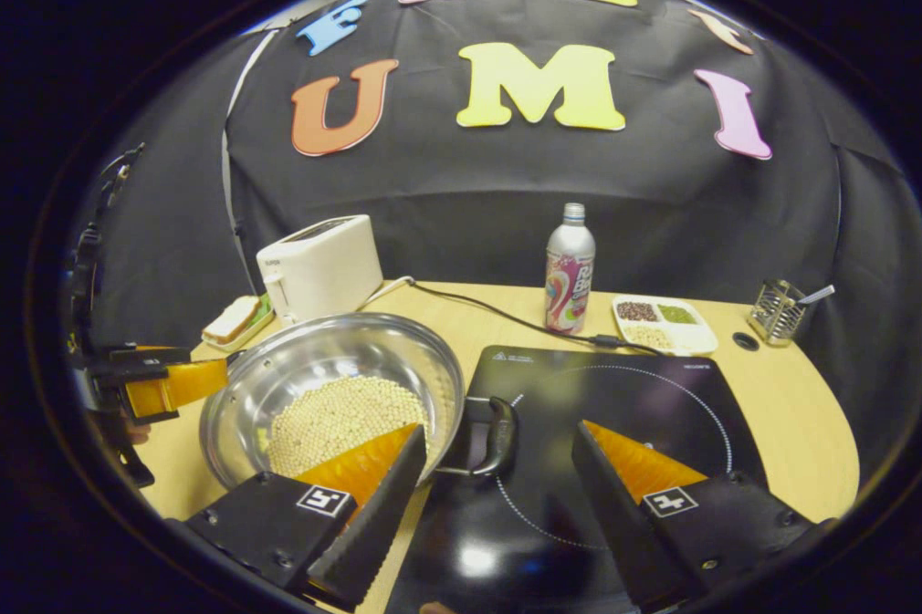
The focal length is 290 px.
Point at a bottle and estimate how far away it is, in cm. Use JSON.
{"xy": [569, 269], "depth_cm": 36.8}
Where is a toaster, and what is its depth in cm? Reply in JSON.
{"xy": [317, 266], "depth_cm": 37.6}
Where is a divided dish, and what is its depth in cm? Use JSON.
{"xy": [663, 323], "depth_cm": 41.0}
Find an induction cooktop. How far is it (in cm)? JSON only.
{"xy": [606, 411], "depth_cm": 23.8}
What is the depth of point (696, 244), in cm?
54.2
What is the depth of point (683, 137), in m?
0.419
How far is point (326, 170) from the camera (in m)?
0.564
